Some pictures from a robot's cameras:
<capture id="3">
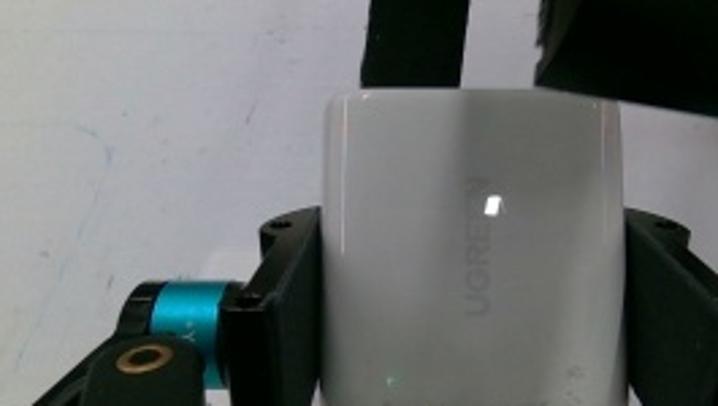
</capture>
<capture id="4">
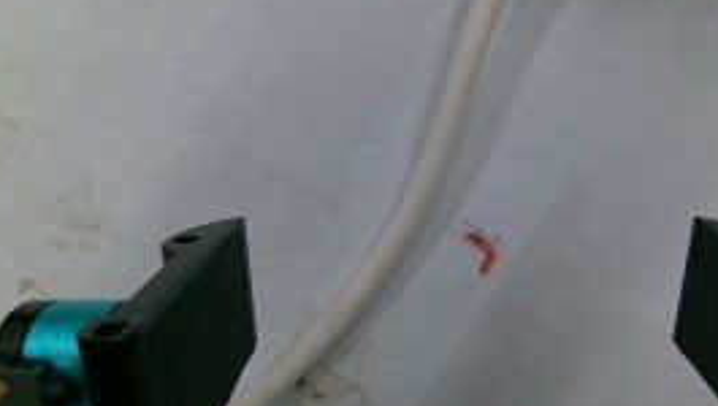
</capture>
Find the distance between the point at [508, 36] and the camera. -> 5.9 inches
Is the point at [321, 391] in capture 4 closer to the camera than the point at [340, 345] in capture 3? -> No
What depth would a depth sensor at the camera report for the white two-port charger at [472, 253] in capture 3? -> 3.0 inches
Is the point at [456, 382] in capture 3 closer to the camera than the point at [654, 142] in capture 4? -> Yes
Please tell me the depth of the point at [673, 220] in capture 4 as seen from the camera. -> 5.5 inches
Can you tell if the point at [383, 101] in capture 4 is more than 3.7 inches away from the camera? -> Yes
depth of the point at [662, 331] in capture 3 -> 2.7 inches
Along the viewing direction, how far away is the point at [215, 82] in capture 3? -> 12.8 inches
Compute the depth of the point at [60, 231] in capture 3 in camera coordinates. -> 11.3 inches
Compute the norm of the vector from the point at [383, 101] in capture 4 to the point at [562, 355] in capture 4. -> 3.1 inches
